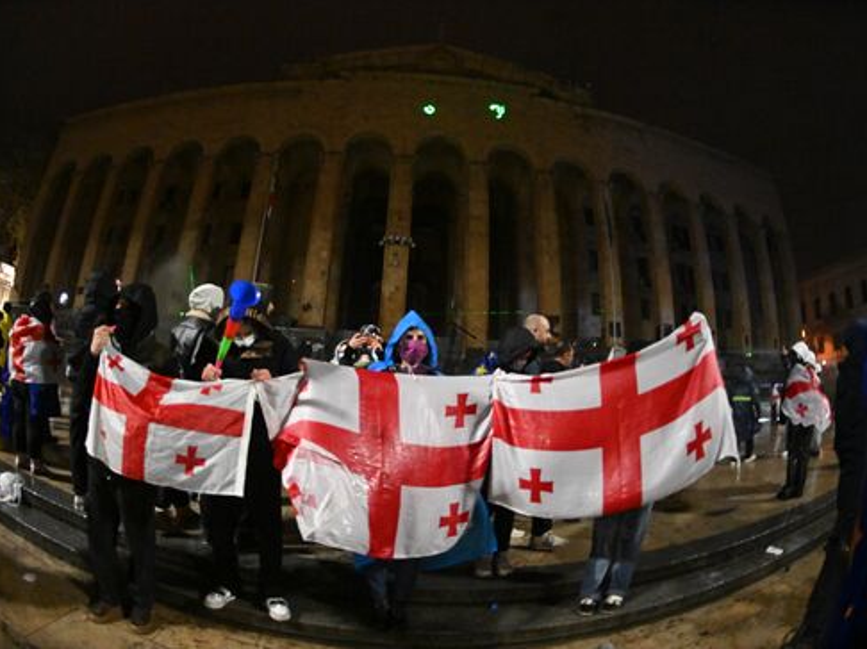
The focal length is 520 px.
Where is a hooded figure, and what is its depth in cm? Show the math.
Pixel: (118, 487)
Endpoints: (115, 619), (140, 284)
Apparent size = sqrt((140 - 115)**2 + (619 - 284)**2) = 336 px
Real size ~ 166.2 cm
Depth = focal length * real size / apparent size = 520 * 166.2 / 336 = 257.2 cm
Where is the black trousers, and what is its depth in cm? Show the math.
Pixel: (259, 519)
Endpoints: (239, 591), (259, 425)
Apparent size = sqrt((259 - 239)**2 + (591 - 425)**2) = 167 px
Real size ~ 88.0 cm
Depth = focal length * real size / apparent size = 520 * 88.0 / 167 = 274.0 cm
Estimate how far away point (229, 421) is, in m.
2.590
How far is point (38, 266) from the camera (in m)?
3.087
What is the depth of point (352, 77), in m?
3.590
